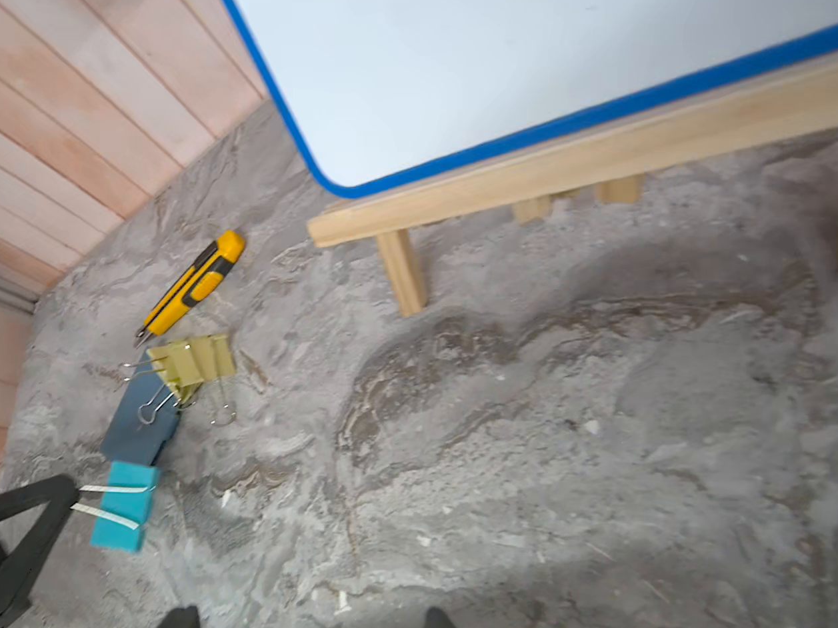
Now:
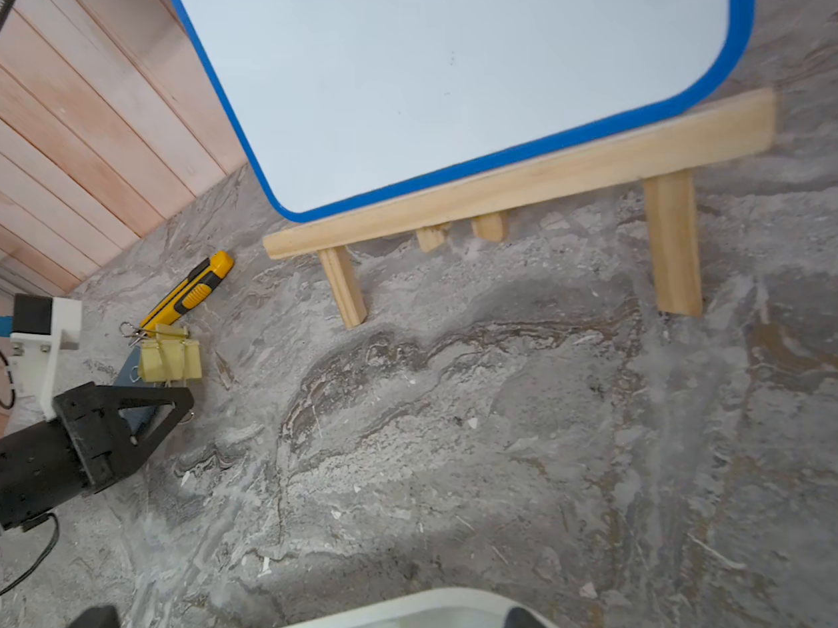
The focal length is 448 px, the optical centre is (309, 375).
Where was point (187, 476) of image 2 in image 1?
[228, 496]
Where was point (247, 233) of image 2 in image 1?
[255, 207]
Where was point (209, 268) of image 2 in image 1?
[218, 252]
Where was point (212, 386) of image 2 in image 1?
[241, 390]
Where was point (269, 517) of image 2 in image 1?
[337, 543]
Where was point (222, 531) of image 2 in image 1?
[281, 559]
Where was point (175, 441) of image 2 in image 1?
[206, 454]
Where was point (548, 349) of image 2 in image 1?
[684, 331]
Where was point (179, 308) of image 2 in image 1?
[188, 301]
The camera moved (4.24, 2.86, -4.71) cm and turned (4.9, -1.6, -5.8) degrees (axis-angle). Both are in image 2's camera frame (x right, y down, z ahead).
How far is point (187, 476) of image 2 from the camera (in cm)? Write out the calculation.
In image 1: (228, 496)
Lens distortion: small
With the camera's turn undone = (228, 496) rotated by (-4.9, 1.6, 5.8) degrees = (225, 529)
Disparity in y = 529 - 476 = 53 px
Pixels from centre = 529 - 375 = 154 px
Depth = (focal length · move down - pixels from centre · move ahead) / disparity = (448 · 2.86 - 154 · (-4.71)) / 53 = (1281.28 - (-725.34)) / 53 = 2006.62 / 53 = 37.9 cm
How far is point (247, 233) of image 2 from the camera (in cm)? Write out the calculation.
In image 1: (255, 207)
Lens distortion: small, but non-square pixels can throw off triangulation
Depth by eye ≈ 49.9 cm
